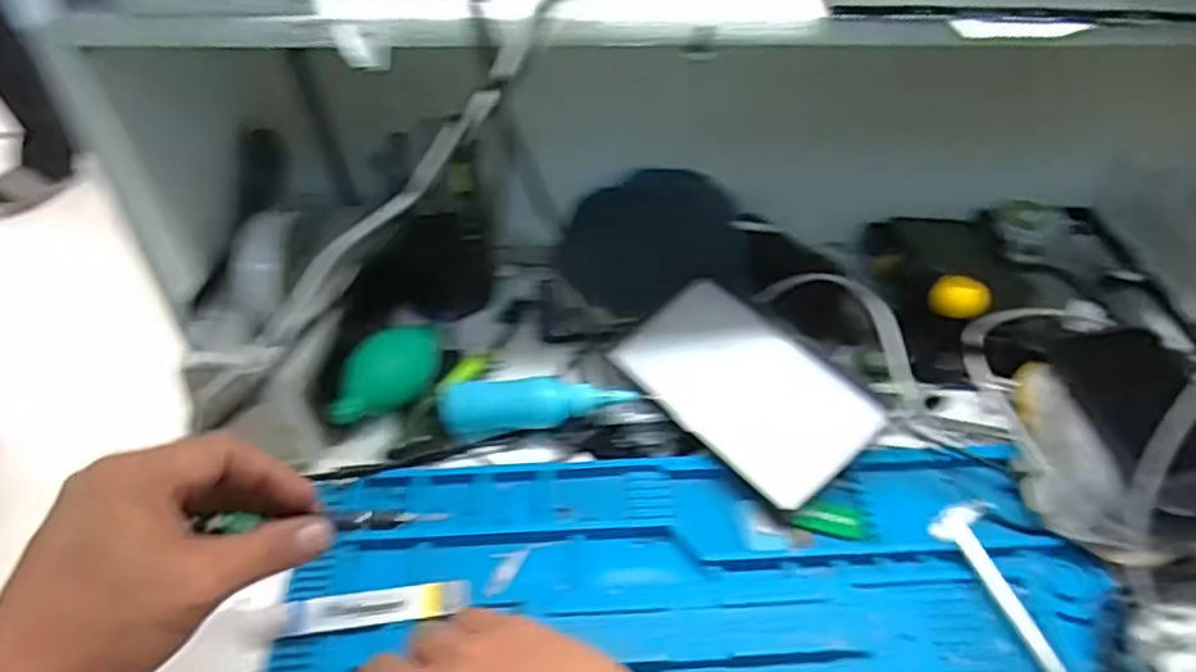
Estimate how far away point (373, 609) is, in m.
0.424
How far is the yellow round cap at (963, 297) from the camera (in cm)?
51.4
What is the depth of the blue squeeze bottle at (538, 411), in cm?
51.5
